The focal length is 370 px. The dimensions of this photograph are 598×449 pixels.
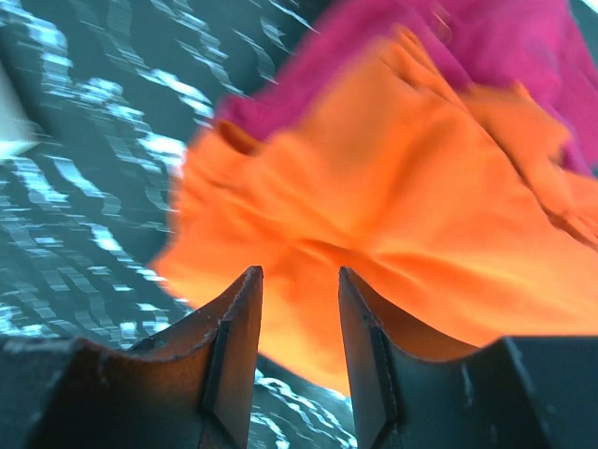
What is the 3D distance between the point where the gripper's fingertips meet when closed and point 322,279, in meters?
0.056

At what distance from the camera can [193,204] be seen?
0.225m

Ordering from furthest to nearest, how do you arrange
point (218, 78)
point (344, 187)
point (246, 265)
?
point (218, 78), point (246, 265), point (344, 187)

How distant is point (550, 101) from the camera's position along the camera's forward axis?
0.612ft

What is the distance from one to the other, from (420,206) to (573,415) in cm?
15.1

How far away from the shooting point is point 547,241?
0.171 m

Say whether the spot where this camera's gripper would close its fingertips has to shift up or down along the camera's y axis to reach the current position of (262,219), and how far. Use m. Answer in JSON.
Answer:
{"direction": "up", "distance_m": 0.024}

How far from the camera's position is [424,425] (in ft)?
0.180

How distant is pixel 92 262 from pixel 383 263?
0.330 m

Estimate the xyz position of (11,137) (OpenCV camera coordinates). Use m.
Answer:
(-0.280, -0.087, 0.348)

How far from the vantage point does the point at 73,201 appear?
36.9 centimetres

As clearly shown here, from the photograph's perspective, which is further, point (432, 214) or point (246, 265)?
point (246, 265)

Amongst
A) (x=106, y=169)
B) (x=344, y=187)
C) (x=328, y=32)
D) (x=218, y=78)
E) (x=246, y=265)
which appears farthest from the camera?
(x=106, y=169)

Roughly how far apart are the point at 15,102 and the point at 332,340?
1.248ft

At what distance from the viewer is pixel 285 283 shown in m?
0.204

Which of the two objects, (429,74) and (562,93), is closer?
(429,74)

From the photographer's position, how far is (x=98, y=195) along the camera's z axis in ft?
1.174

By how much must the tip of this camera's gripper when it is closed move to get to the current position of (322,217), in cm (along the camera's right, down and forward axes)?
(1.2, -2.5, 4.1)

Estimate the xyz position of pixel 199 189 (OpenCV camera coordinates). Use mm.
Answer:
(-64, -24, 226)

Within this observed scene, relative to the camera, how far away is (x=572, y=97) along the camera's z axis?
20.0 centimetres

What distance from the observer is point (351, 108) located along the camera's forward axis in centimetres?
17.1

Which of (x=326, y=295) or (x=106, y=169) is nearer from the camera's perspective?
(x=326, y=295)

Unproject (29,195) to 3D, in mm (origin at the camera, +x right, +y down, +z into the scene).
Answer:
(-290, -34, 384)

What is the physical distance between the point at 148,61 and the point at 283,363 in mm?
263

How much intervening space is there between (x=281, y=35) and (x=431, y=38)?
0.413ft

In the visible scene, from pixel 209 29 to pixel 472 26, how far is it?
18.9 centimetres

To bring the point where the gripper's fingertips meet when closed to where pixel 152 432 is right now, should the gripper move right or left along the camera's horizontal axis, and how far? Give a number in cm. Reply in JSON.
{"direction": "left", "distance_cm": 1.9}
